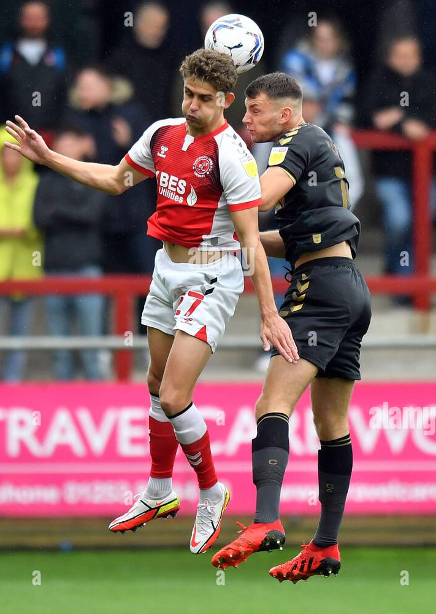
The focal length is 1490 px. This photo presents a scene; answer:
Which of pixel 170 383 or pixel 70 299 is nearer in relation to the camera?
pixel 170 383

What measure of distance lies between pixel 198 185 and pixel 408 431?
5.07 metres

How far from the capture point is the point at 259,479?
607 centimetres

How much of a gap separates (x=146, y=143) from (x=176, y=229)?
0.41m

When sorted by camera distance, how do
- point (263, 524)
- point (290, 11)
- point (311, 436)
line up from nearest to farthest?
point (263, 524) → point (311, 436) → point (290, 11)

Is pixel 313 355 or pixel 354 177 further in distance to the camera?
pixel 354 177

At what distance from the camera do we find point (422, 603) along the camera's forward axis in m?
10.1

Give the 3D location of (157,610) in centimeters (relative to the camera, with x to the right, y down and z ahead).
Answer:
(-41, 202, 997)

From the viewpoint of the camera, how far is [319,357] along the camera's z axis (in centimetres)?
616

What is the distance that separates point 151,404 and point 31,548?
482cm

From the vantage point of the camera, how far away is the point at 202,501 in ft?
20.7

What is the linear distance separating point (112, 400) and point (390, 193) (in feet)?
9.48

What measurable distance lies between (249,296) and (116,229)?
3.93ft

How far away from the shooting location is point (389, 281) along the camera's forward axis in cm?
1089

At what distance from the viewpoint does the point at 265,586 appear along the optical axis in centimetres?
1083

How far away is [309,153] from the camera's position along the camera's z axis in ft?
20.0

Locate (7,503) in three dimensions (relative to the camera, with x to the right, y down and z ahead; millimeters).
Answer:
(-1497, 1390, 10561)

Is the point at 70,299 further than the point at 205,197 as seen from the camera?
Yes

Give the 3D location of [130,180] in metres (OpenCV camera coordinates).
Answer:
(-0.37, -0.53, 6.26)

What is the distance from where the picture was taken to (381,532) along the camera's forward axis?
36.0ft

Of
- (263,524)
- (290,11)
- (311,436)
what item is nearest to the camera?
(263,524)

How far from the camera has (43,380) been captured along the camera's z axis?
1073 centimetres

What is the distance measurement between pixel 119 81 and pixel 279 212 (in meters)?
5.69
